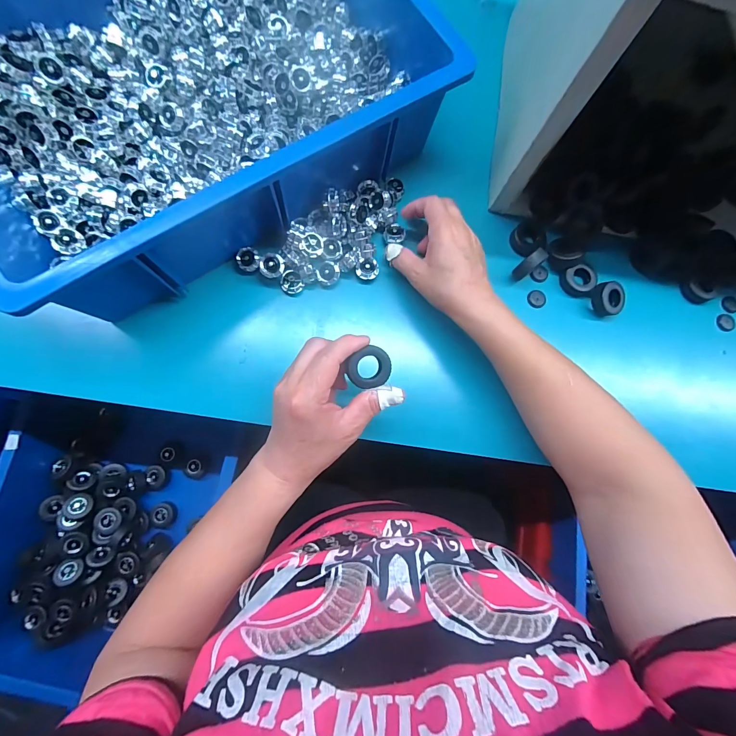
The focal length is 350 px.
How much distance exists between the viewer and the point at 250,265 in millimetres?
367

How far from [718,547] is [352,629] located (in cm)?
25.5

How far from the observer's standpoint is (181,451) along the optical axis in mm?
554

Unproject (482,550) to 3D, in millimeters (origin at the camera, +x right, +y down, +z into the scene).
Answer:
(93, 148, 281)

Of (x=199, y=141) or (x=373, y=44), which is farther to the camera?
(x=373, y=44)

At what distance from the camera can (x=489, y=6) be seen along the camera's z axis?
19.36 inches

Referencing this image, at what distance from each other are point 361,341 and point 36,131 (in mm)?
383

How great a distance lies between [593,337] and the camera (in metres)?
0.400

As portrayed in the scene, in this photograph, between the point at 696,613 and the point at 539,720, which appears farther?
the point at 696,613

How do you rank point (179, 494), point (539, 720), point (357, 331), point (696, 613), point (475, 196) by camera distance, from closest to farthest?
point (539, 720) < point (696, 613) < point (357, 331) < point (475, 196) < point (179, 494)

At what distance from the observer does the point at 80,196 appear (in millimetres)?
342

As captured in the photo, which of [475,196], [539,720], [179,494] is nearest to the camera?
[539,720]

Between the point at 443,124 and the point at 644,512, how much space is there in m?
0.515

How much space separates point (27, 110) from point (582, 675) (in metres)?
0.623

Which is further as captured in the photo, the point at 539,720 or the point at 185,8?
the point at 185,8

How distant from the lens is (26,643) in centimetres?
49.0

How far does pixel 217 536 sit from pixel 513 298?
0.392 metres

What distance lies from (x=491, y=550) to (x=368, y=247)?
1.020 feet

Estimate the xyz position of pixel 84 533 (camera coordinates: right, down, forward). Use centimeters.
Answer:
(-41.4, 24.2, 50.7)

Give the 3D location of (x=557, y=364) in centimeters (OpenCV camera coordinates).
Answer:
(16.3, -0.3, 29.8)

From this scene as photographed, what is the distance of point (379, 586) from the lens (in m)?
0.245

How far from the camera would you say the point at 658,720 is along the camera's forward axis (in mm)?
166

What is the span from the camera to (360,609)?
22.5cm
